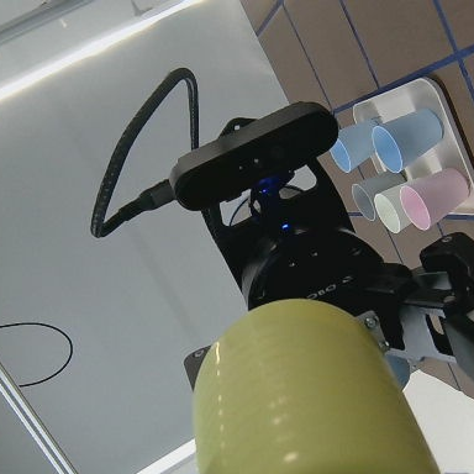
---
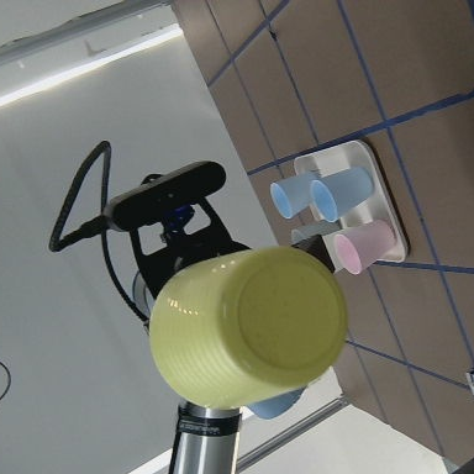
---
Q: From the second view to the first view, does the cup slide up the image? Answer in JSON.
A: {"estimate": "yes"}
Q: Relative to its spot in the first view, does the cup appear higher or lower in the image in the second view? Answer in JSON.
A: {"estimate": "lower"}
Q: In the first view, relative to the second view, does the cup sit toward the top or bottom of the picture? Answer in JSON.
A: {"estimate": "top"}
